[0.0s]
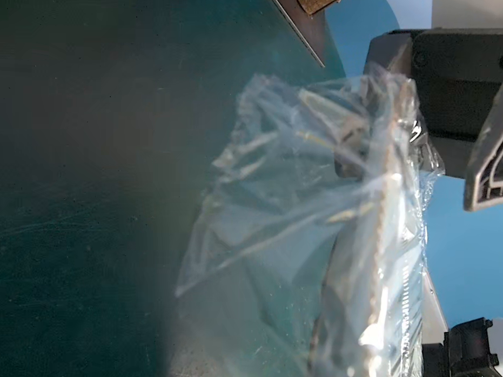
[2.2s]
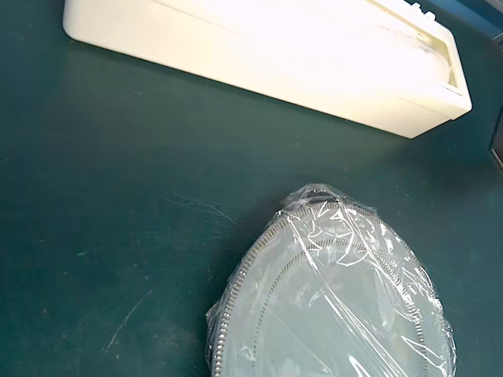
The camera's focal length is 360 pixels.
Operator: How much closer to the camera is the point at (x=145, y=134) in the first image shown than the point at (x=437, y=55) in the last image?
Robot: 0.056 meters
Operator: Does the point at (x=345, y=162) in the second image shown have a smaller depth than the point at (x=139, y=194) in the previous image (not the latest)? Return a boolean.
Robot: false
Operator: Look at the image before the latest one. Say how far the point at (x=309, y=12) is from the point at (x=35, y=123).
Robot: approx. 0.393 meters
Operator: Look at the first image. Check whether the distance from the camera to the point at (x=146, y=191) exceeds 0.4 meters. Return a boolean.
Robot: false
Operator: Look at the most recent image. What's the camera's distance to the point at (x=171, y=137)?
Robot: approx. 0.250 meters
